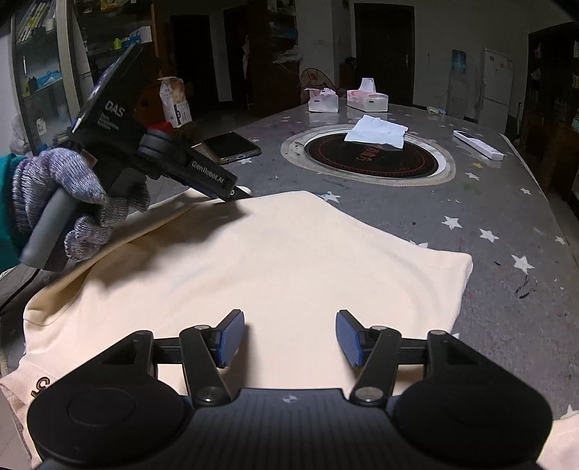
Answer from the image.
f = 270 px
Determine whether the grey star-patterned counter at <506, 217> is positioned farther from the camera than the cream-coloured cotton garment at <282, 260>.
yes
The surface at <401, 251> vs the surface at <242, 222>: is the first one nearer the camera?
yes
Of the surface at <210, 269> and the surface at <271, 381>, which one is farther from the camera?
the surface at <210, 269>
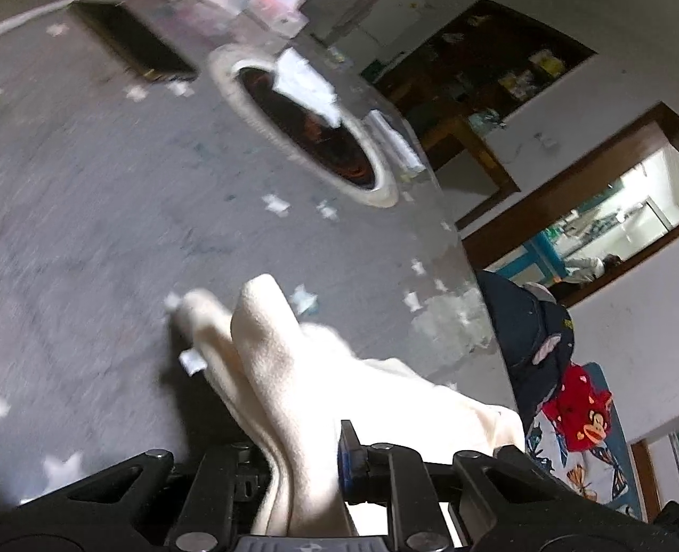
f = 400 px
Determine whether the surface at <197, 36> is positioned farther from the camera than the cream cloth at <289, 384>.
yes
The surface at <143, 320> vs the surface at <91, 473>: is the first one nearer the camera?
no
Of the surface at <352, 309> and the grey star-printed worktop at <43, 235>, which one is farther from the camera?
the surface at <352, 309>
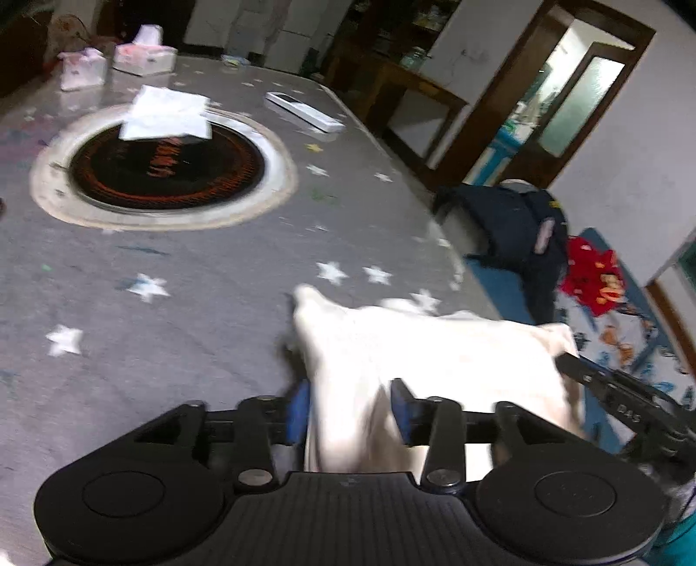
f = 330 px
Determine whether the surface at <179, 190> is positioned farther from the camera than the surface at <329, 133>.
no
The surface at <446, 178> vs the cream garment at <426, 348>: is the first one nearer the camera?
no
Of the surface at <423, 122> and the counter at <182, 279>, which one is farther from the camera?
the surface at <423, 122>
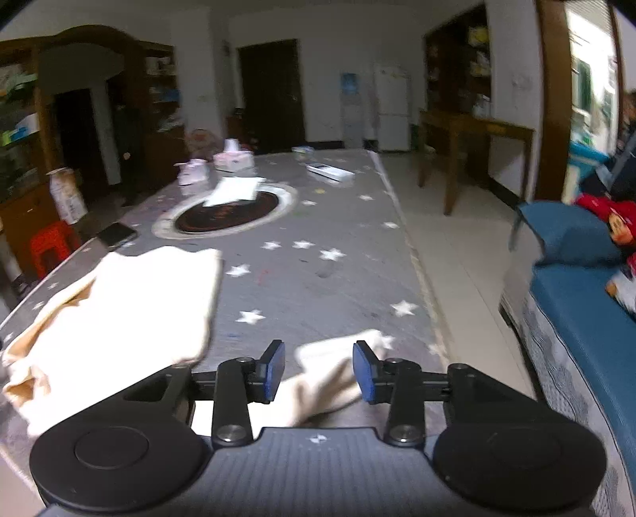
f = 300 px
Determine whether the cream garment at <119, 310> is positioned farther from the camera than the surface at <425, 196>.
no
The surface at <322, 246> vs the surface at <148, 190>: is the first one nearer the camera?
yes
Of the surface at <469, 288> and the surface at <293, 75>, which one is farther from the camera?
the surface at <293, 75>
